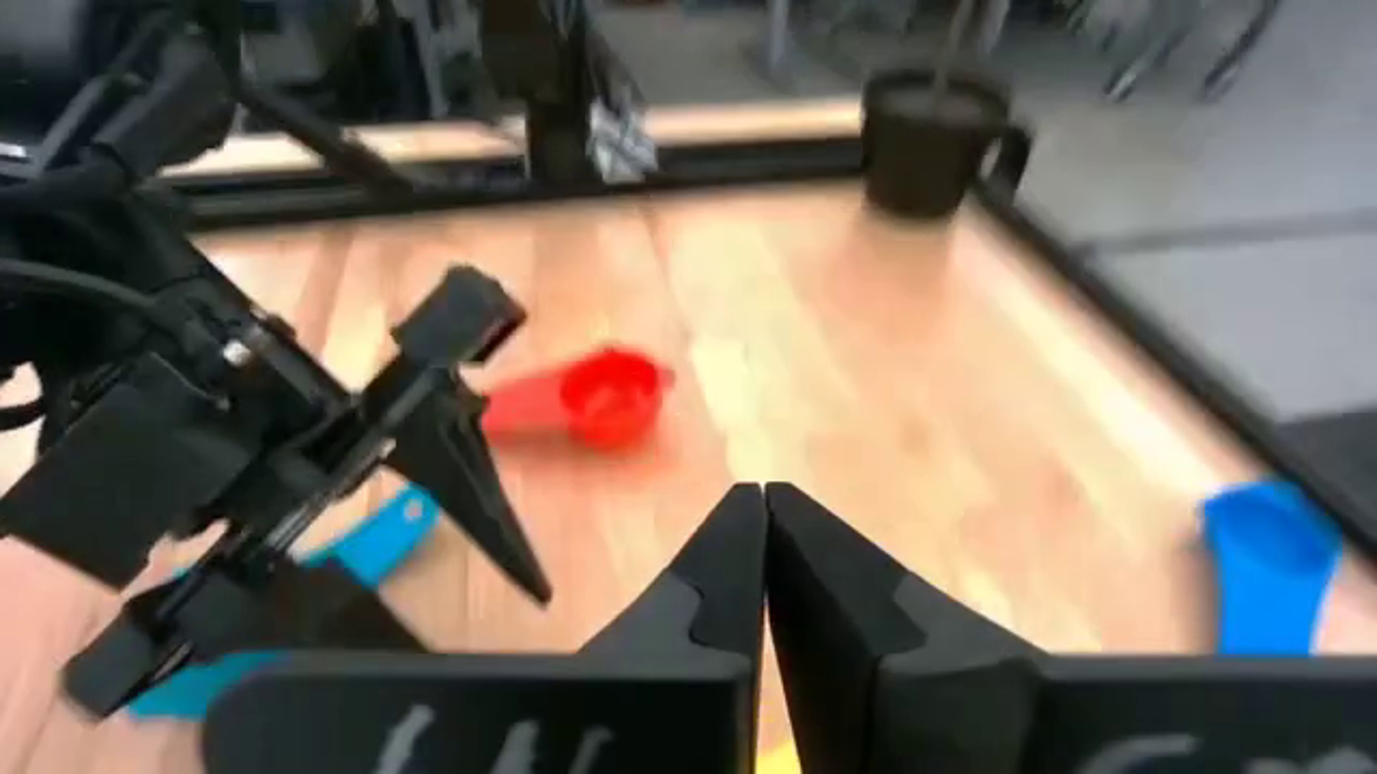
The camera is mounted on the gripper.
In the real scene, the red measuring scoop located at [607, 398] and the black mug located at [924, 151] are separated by 0.326 m, point to point.
